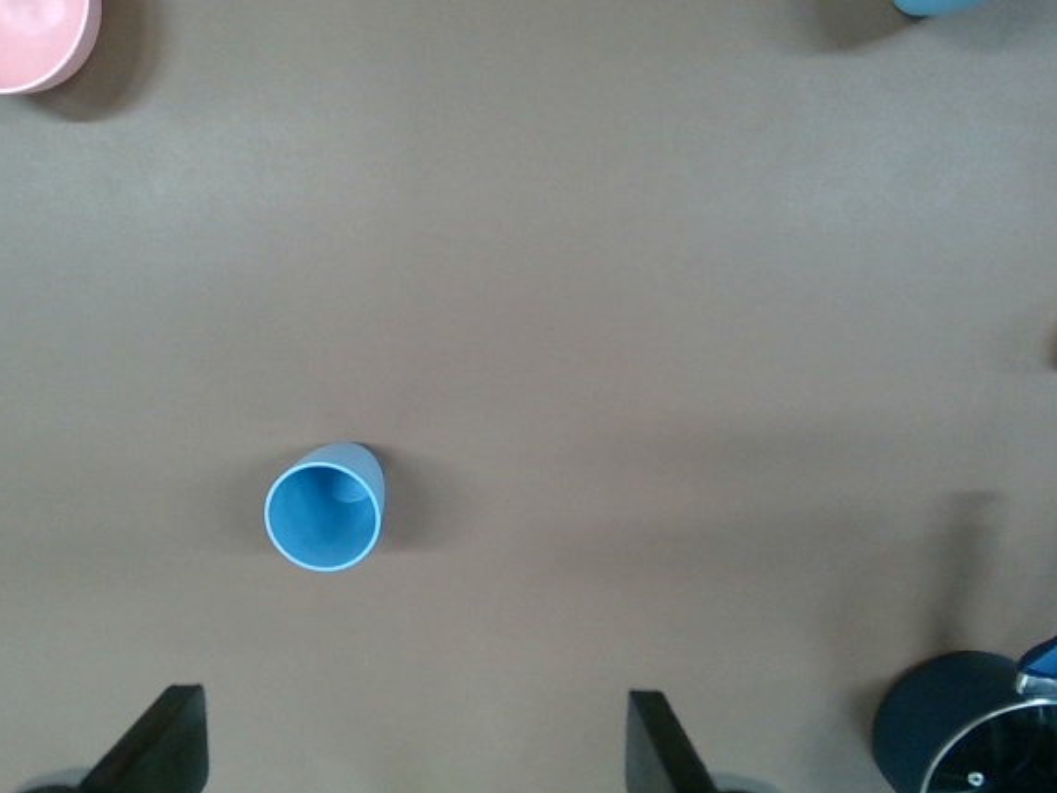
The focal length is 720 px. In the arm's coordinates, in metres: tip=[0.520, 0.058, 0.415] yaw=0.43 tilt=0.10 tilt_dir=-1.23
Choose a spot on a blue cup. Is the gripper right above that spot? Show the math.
Blue cup: at (324, 507)
Going straight down, the gripper lands at: (455, 406)
Offset right in the picture ≈ -0.104 m
Offset up in the picture ≈ -0.073 m
Picture right, in the arm's axes = (cos(yaw), sin(yaw)) = (cos(0.43), sin(0.43)) = (0.909, 0.417)
Picture up, in the arm's axes = (-sin(yaw), cos(yaw)) = (-0.417, 0.909)
Move = offset right × picture right + offset up × picture up = -0.104 × (0.909, 0.417) + (-0.073) × (-0.417, 0.909) = (-0.064, -0.110) m
Target = tip + move = (0.520, 0.058) + (-0.064, -0.110) = (0.456, -0.052) m
Distance to move = √((-0.064)² + (-0.110)²) = 0.127 m
Lined up (within 0.02 m)? 0.127 ≥ 0.02, so no
